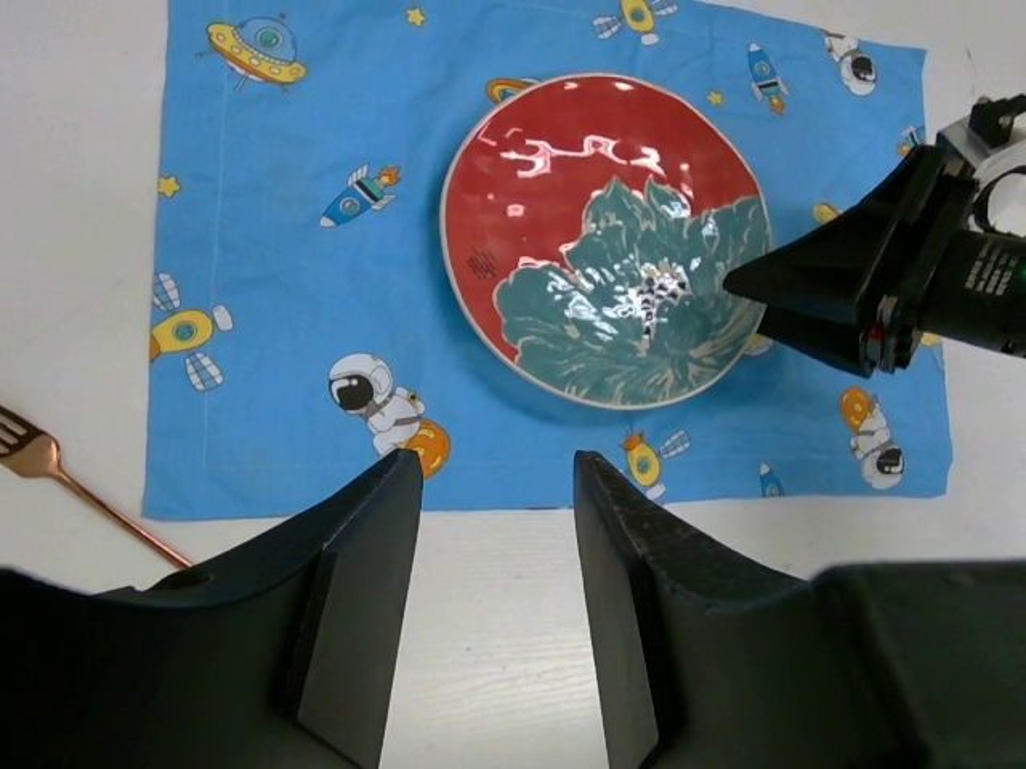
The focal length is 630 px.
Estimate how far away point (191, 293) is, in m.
0.342
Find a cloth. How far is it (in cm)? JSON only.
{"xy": [294, 321], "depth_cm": 35.6}
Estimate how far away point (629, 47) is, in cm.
43.1
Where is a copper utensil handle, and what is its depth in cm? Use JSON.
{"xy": [61, 476], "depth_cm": 31.8}
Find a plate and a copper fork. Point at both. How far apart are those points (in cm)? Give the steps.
Plate: at (600, 207), depth ≈ 40.6 cm
Copper fork: at (29, 452), depth ≈ 31.4 cm
Difference across the image ≈ 33.7 cm
Depth difference = 40.6 − 31.4 = 9.2 cm
Total distance = √(difference across the image² + depth difference²) = √(33.7² + 9.2²) = 34.9 cm
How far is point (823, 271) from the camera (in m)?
0.339
